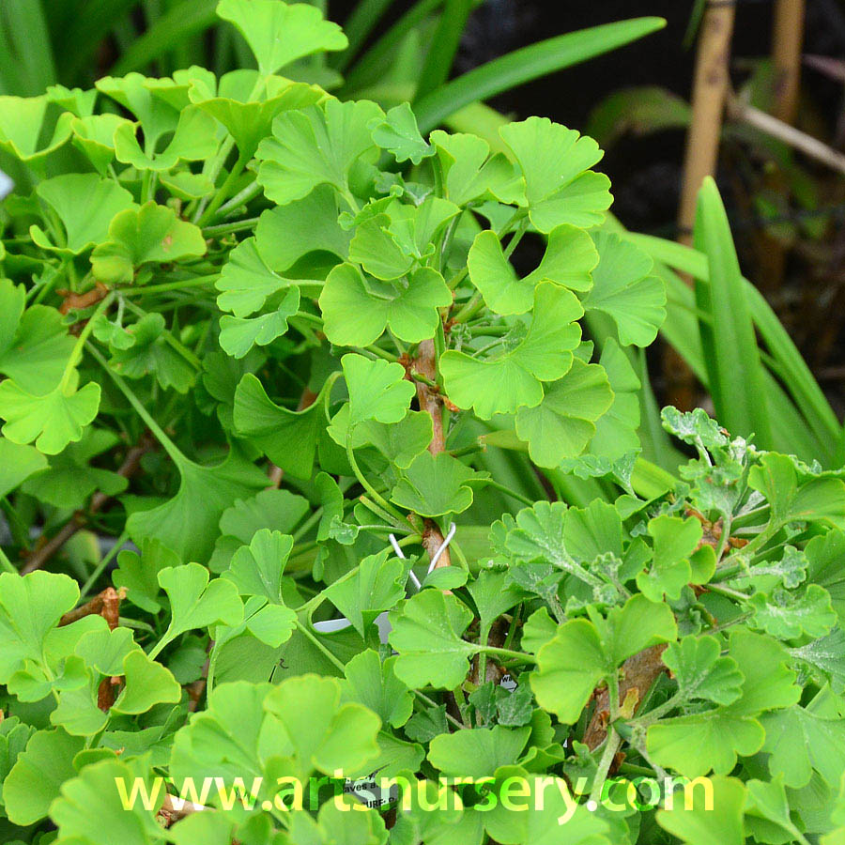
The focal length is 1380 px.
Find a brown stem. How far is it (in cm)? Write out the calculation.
Pixel: (437, 437)
Endpoints: (426, 340), (437, 567)
Apparent span = √((437 - 426)² + (567 - 340)²) = 227 px
Real span ≈ 10.0 cm
Depth = focal length × real span / apparent span = 1380 × 10.0 / 227 = 60.8 cm
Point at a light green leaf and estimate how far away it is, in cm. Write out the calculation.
Pixel: (595, 653)
Endpoints: (535, 695), (665, 605)
Apparent span = √((665 - 535)² + (695 - 605)²) = 158 px
Real span ≈ 5.4 cm
Depth = focal length × real span / apparent span = 1380 × 5.4 / 158 = 47.2 cm
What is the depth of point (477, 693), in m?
0.52
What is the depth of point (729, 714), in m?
0.47
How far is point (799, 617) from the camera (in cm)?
47.8
